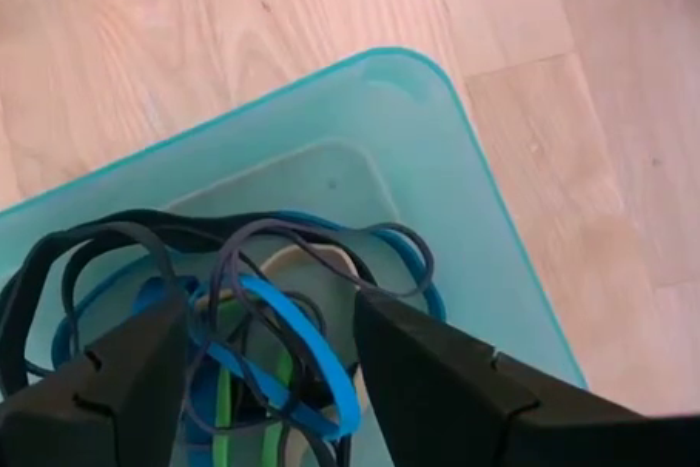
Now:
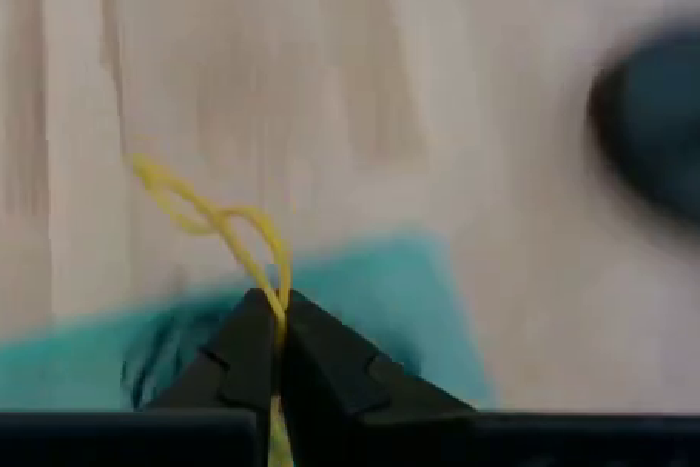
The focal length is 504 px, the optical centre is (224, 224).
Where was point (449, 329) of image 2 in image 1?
[476, 192]
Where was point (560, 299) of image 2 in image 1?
[643, 126]
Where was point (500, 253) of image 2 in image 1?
[546, 70]
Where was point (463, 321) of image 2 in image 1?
[496, 178]
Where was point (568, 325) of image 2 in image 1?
[656, 163]
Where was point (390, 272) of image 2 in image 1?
[382, 122]
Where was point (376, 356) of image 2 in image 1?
on the gripper
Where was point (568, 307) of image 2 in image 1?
[656, 135]
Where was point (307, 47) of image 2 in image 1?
out of view
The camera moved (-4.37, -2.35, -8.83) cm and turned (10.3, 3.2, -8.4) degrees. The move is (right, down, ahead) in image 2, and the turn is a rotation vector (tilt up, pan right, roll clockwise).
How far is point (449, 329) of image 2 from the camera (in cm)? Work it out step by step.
In image 1: (476, 192)
Lens distortion: small
With the camera's turn undone = (476, 192) rotated by (-10.3, -3.2, 8.4) degrees = (440, 317)
Shift in y = 317 − 329 = -12 px
Pixels from centre = 317 − 224 = 93 px
Depth = (focal length × move down − pixels from centre × move ahead) / shift = (504 × (-2.35) − 93 × (-8.83)) / (-12) = (-1184.4 − (-821.19)) / (-12) = -363.21 / (-12) = 30.3 cm
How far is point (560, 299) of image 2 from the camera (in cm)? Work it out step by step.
In image 1: (643, 126)
Lens distortion: small
With the camera's turn undone = (643, 126) rotated by (-10.3, -3.2, 8.4) degrees = (597, 276)
Shift in x = 597 − 560 = 37 px
Pixels from centre = 597 − 224 = 373 px
Depth = (focal length × move right − pixels from centre × move ahead) / shift = (504 × (-4.37) − 373 × (-8.83)) / 37 = (-2202.48 − (-3293.59)) / 37 = 1091.11 / 37 = 29.5 cm
